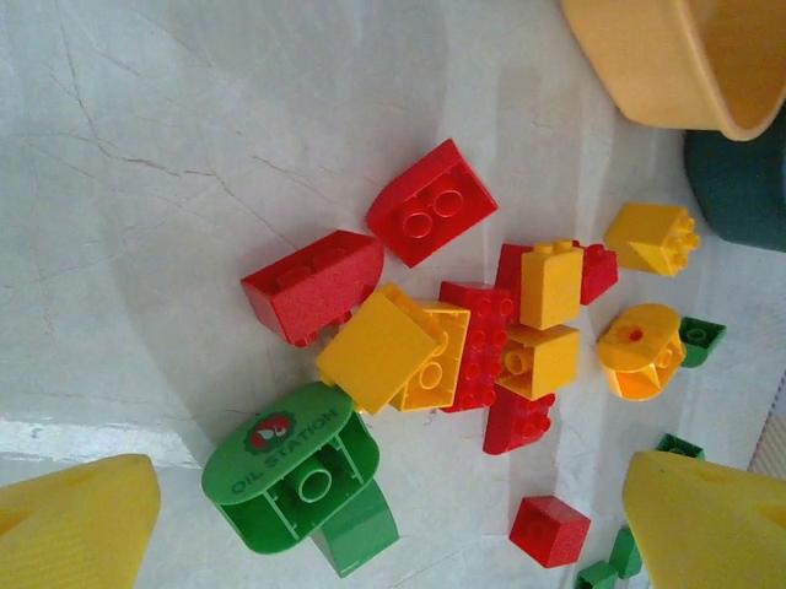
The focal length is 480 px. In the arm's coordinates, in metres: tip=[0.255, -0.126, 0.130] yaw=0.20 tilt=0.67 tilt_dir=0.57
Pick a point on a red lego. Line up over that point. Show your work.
Red lego: pixel (437, 199)
Going straight down, the gripper lands at: (208, 335)
Error right in the picture ≈ 0.093 m
Error up in the picture ≈ 0.048 m
Picture right, in the arm's axes = (cos(yaw), sin(yaw)) = (cos(0.20), sin(0.20)) = (0.980, 0.199)
Picture up, in the arm's axes = (-sin(yaw), cos(yaw)) = (-0.199, 0.980)
Move = error right * picture right + error up * picture up = 0.093 * (0.980, 0.199) + 0.048 * (-0.199, 0.980) = (0.082, 0.066) m
New position = tip + move = (0.255, -0.126) + (0.082, 0.066) = (0.337, -0.060) m
Length of the move = sqrt(0.082^2 + 0.066^2) = 0.105 m
Lined up to begin with (within 0.02 m)? 0.105 >= 0.02, so no
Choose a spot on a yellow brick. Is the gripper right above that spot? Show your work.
Yellow brick: pixel (553, 264)
Going straight down, the gripper lands at: (208, 335)
Error right in the picture ≈ 0.160 m
Error up in the picture ≈ 0.015 m
Picture right, in the arm's axes = (cos(yaw), sin(yaw)) = (cos(0.20), sin(0.20)) = (0.980, 0.199)
Picture up, in the arm's axes = (-sin(yaw), cos(yaw)) = (-0.199, 0.980)
Move = error right * picture right + error up * picture up = 0.160 * (0.980, 0.199) + 0.015 * (-0.199, 0.980) = (0.154, 0.047) m
New position = tip + move = (0.255, -0.126) + (0.154, 0.047) = (0.409, -0.079) m
Length of the move = sqrt(0.154^2 + 0.047^2) = 0.161 m
Lined up (within 0.02 m)? 0.161 >= 0.02, so no
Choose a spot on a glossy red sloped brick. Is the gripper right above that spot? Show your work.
Glossy red sloped brick: pixel (549, 530)
Going straight down, the gripper lands at: (208, 335)
Error right in the picture ≈ 0.193 m
Error up in the picture ≈ -0.164 m
Picture right, in the arm's axes = (cos(yaw), sin(yaw)) = (cos(0.20), sin(0.20)) = (0.980, 0.199)
Picture up, in the arm's axes = (-sin(yaw), cos(yaw)) = (-0.199, 0.980)
Move = error right * picture right + error up * picture up = 0.193 * (0.980, 0.199) + (-0.164) * (-0.199, 0.980) = (0.222, -0.122) m
New position = tip + move = (0.255, -0.126) + (0.222, -0.122) = (0.477, -0.248) m
Length of the move = sqrt(0.222^2 + (-0.122)^2) = 0.253 m
Lined up (within 0.02 m)? 0.253 >= 0.02, so no
